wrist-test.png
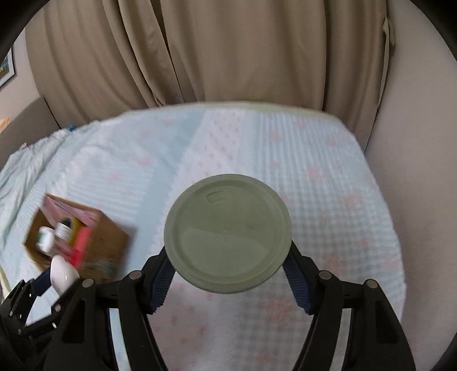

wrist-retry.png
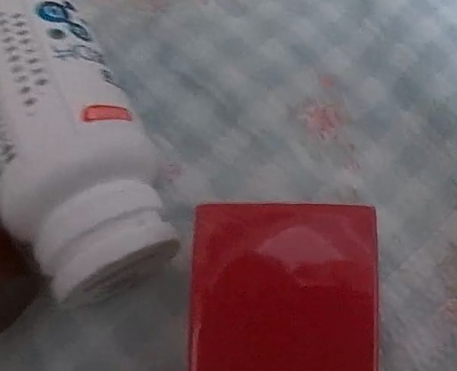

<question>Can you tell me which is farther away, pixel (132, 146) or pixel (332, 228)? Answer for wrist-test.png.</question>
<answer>pixel (132, 146)</answer>
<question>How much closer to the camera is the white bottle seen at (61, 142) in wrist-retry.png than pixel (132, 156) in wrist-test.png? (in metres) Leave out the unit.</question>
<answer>0.347</answer>
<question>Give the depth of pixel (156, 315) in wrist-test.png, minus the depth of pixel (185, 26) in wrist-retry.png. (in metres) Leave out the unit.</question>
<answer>0.067</answer>
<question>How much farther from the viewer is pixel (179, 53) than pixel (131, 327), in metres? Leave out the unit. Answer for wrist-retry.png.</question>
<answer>0.027</answer>
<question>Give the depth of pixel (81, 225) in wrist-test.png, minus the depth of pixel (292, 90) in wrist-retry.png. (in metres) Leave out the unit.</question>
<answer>0.154</answer>
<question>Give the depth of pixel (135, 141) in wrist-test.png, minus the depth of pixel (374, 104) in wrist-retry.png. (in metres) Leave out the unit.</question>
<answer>0.363</answer>
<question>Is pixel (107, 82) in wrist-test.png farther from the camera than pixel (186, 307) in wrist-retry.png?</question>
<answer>yes</answer>
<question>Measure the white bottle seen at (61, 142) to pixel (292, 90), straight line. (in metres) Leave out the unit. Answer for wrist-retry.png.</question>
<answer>0.068</answer>
